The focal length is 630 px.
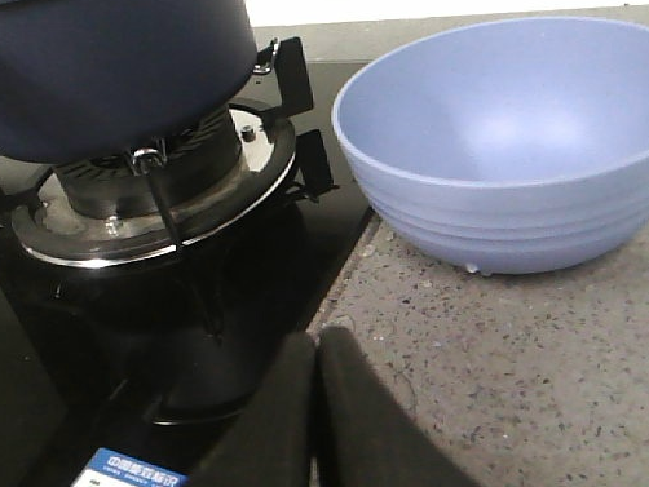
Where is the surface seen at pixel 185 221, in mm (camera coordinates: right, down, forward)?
(-74, -12, 336)

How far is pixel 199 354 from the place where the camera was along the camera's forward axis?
272 mm

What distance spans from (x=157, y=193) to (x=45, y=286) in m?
0.08

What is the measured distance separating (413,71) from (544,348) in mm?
151

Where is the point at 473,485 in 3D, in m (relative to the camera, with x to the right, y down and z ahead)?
(0.016, 0.026, 0.070)

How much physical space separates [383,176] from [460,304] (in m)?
0.07

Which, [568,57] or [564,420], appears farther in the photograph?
[568,57]

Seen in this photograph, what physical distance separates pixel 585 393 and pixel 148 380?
0.551ft

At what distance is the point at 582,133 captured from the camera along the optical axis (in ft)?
1.00

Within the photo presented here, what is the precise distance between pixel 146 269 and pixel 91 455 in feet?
0.35

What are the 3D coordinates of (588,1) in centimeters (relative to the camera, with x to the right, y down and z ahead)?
(21.2, -19.4, 50.1)

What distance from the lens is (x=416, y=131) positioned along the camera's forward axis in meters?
0.32

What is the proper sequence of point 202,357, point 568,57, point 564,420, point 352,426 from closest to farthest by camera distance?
point 352,426
point 564,420
point 202,357
point 568,57

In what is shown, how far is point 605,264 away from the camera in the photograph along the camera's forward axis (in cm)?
27.0

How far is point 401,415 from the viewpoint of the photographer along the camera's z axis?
8.5cm

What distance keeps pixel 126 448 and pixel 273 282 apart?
9.7cm

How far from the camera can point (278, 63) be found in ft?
1.25

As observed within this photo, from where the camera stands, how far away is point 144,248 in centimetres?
32.8

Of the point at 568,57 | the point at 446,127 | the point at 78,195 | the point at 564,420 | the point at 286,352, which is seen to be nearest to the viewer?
the point at 286,352

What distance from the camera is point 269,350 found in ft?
0.87

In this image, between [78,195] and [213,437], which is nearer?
[213,437]

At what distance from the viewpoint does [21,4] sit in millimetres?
252

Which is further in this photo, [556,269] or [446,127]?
[446,127]
